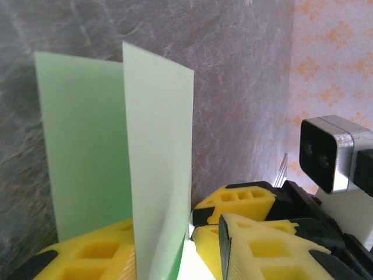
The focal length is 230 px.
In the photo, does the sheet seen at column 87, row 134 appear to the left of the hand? yes
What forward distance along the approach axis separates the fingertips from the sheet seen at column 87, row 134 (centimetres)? 1.0
